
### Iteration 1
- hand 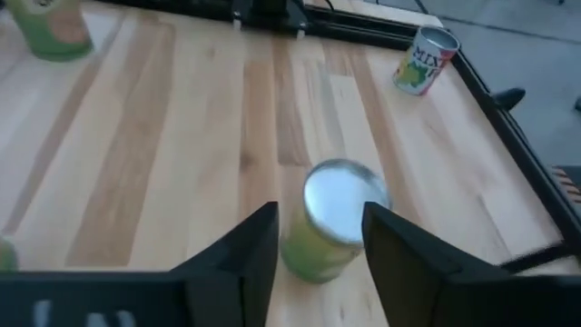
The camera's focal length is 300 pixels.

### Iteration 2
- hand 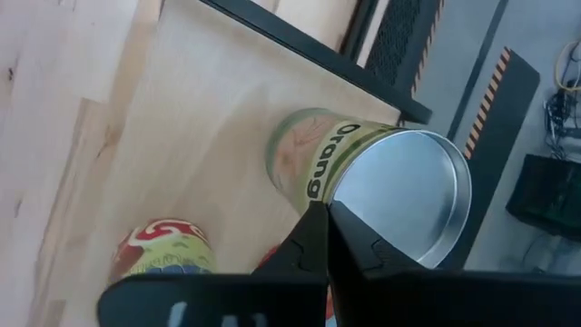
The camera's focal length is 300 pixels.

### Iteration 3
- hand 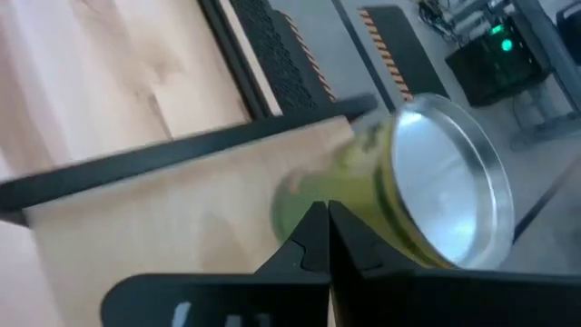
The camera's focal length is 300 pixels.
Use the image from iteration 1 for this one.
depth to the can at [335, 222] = 20 cm
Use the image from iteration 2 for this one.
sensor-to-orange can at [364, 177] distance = 12 cm
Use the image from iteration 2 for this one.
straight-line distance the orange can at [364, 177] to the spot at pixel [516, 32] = 269 cm
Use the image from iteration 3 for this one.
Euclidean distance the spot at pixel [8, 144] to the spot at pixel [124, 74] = 12 cm
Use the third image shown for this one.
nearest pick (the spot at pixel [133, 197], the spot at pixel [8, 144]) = the spot at pixel [133, 197]
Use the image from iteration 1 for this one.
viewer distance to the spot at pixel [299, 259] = 25 cm
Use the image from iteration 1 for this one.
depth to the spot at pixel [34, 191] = 26 cm
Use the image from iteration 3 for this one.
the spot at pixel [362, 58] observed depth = 212 cm
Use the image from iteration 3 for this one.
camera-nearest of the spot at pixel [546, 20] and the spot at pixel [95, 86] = the spot at pixel [95, 86]
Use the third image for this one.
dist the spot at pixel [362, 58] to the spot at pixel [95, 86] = 207 cm
